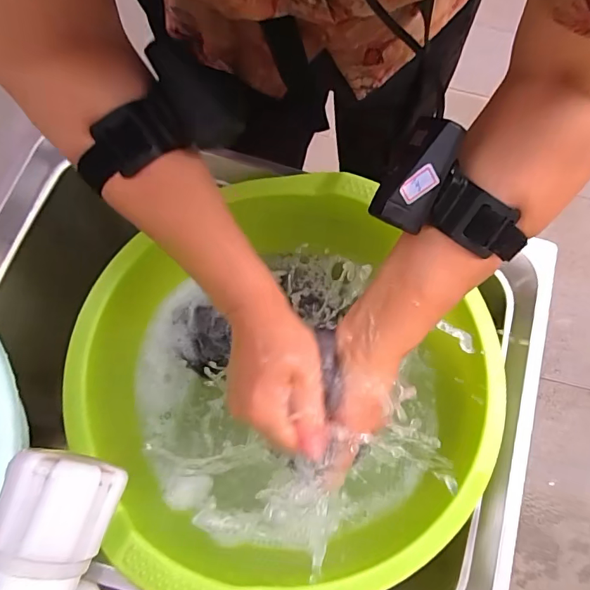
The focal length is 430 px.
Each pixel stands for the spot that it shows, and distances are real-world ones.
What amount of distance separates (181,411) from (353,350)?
0.825 ft

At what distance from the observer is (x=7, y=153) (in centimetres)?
149.1

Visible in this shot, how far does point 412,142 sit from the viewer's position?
0.276m

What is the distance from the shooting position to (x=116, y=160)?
29.7 centimetres

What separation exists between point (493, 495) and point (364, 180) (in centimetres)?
33.2

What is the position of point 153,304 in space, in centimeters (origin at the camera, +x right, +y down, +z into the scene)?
(-15.5, 1.3, 49.3)

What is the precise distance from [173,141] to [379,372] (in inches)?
8.62

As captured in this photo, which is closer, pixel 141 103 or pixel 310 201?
pixel 141 103

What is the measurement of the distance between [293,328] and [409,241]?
0.107 metres

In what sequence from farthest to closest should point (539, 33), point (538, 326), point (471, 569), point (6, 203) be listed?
point (6, 203) → point (538, 326) → point (471, 569) → point (539, 33)

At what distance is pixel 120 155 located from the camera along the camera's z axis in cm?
29.6

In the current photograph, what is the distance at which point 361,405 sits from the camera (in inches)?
12.34

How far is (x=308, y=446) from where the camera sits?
0.309 m

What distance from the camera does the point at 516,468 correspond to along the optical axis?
0.375 meters

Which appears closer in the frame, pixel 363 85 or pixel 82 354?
pixel 82 354

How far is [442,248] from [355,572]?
27.2 cm

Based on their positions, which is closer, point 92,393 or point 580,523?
point 92,393

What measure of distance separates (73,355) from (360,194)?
31.4 centimetres

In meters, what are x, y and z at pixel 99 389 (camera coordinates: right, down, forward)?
(-0.182, 0.091, 0.414)

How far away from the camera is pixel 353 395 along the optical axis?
31.6 cm

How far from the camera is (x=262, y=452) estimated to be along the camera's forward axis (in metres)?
0.361

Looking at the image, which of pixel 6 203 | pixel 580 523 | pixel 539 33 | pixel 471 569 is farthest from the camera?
pixel 580 523

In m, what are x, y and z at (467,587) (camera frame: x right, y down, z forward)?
(0.153, 0.259, 0.351)
